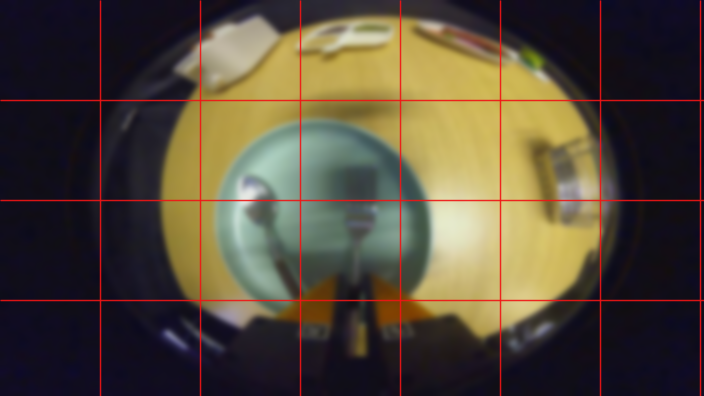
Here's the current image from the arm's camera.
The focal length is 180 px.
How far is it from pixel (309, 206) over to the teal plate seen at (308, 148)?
6.1 cm
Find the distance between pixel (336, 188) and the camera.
15.2 cm
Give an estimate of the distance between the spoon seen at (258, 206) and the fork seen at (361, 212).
9.8 cm
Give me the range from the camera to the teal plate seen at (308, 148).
15.3 cm
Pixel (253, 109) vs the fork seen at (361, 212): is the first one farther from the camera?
yes
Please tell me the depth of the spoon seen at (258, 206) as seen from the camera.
15.5 cm
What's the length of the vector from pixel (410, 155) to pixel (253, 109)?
21.9 cm
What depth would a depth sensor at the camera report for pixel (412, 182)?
12.5 cm
